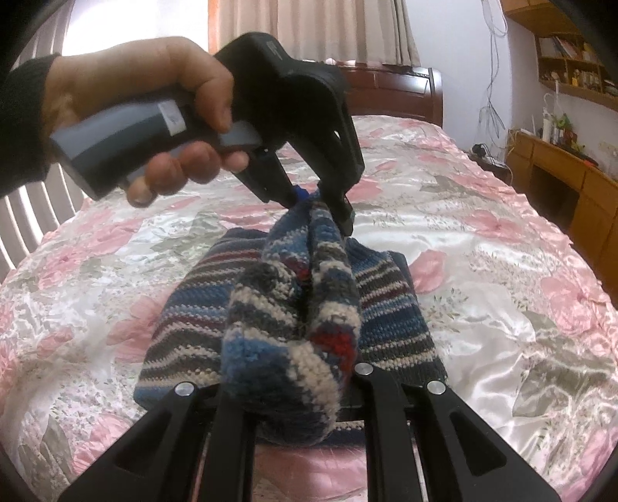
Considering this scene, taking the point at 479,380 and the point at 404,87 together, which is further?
the point at 404,87

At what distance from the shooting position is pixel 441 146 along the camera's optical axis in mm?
963

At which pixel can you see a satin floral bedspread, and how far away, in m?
(483,247), 0.310 m

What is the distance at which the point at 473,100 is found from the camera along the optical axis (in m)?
1.146

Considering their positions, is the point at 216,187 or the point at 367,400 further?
the point at 216,187

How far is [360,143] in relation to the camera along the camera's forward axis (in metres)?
0.962

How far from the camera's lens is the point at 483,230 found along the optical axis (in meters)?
0.355

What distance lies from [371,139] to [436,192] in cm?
67.9

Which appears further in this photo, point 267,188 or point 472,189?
point 472,189

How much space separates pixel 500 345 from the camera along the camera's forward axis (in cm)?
16.9

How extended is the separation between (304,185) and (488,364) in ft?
1.913

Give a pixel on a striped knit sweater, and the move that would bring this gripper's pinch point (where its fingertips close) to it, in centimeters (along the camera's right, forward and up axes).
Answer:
(390, 309), offset (7.3, 7.8, -0.7)

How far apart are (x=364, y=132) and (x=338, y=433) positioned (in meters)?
1.281

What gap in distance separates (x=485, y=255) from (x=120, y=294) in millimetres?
598

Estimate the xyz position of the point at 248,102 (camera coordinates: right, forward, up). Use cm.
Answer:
(-4.6, 13.9, 11.7)

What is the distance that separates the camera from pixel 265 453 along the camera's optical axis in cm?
13.2

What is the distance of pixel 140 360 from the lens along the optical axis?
20.6 centimetres

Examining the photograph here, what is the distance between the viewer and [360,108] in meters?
1.334

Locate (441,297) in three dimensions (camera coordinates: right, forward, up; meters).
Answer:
(0.150, 0.237, -0.039)
